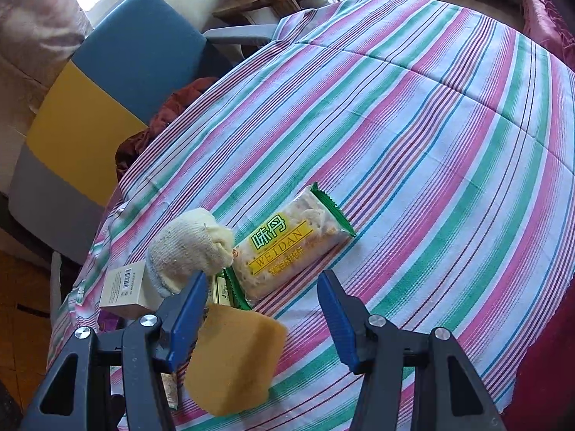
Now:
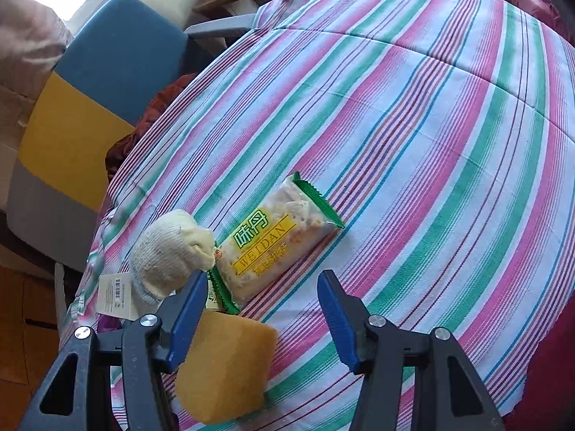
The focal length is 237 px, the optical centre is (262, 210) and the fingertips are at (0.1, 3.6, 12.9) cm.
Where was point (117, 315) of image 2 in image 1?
[123, 305]
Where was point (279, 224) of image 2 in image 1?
[297, 229]
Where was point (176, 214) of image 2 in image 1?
[200, 212]
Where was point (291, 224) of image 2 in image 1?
[308, 230]
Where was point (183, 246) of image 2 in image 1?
[206, 243]
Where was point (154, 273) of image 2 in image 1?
[173, 267]
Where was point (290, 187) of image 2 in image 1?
[309, 196]
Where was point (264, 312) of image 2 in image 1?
[275, 310]
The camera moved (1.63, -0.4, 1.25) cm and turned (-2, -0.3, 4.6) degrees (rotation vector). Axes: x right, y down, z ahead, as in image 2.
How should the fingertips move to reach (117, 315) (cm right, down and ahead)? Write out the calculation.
In image 1: (123, 305)
Lens distortion: too large to triangulate
Depth: about 19.4 cm
Right of the camera: about -14.9 cm
Down from the camera: about 10.9 cm
From the fingertips = (right, down, depth) - fingertips = (-14.9, 10.9, 19.4) - (0.1, 3.6, 12.9) = (-15.0, 7.3, 6.5) cm
Is that point where the fingertips would close? no
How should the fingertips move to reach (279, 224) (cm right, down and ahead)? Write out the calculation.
In image 1: (297, 229)
Lens distortion: small
With the camera's turn undone = (297, 229) rotated by (2, 0.3, -4.6) degrees = (299, 218)
Shift in x = 299 - 279 = 20 px
Pixels from centre = 299 - 262 = 37 px
Depth = (focal length * move right - pixels from centre * move ahead) / shift = (237 * 1.63 - 37 * 1.25) / 20 = (386.31 - 46.25) / 20 = 340.06 / 20 = 17.0 cm
Right of the camera = (x - centre x) * depth / focal length = (279 - 262) * 17.0 / 237 = 1.2 cm
Down from the camera = (y - centre y) * depth / focal length = (224 - 210) * 17.0 / 237 = 1.0 cm
From the fingertips = (right, down, depth) - fingertips = (1.2, 1.0, 17.0) - (0.1, 3.6, 12.9) = (1.1, -2.6, 4.1) cm
Is that point where the fingertips would close? no
